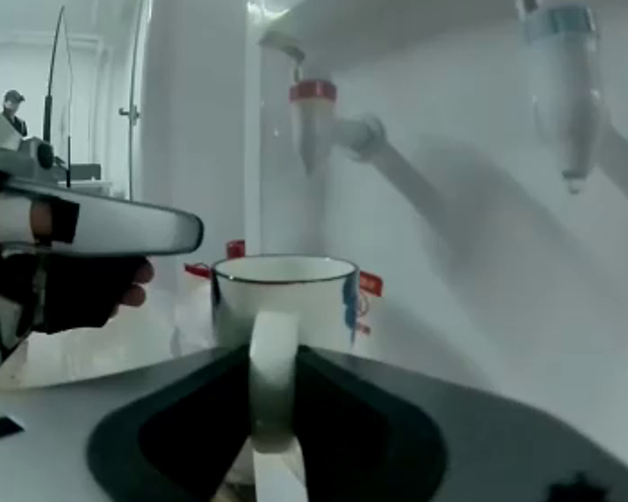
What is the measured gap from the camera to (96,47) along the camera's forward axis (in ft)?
7.986

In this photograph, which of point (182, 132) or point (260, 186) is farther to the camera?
point (182, 132)

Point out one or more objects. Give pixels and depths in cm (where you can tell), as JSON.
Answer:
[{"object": "white cup", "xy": [283, 286], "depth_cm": 11.2}, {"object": "blue tap", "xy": [565, 54]}, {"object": "red tap", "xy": [315, 110], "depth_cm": 12.0}]

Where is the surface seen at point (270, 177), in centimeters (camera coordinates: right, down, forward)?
(-3.2, -5.5, 19.7)

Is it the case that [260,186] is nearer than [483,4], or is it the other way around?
[483,4]

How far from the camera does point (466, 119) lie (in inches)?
4.47

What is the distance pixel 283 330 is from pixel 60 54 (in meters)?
4.857

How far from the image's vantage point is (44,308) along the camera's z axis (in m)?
0.115

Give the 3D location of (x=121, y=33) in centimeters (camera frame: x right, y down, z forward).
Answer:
(-269.6, -306.1, 251.1)

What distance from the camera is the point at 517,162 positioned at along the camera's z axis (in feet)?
0.338

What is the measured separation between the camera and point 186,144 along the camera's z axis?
560 millimetres

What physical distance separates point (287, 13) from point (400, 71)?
0.083 m

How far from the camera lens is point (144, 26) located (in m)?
0.432

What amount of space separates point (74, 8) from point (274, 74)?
14.756ft

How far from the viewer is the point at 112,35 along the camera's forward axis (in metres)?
2.480

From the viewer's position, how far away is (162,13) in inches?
17.10

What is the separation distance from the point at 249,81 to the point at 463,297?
0.687ft

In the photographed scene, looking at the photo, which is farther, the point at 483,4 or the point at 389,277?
the point at 389,277
